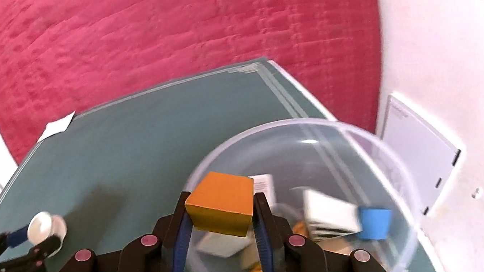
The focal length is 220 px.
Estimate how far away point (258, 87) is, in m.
0.456
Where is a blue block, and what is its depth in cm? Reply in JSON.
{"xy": [375, 219], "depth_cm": 15.4}
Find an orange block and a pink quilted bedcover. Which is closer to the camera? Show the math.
Orange block: pixel (219, 205), depth: about 10.3 cm
Pink quilted bedcover: pixel (89, 1), depth: about 48.9 cm
Comparison: 10.3 < 48.9
Answer: orange block
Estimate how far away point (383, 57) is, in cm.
66.4
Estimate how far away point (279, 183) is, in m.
0.236
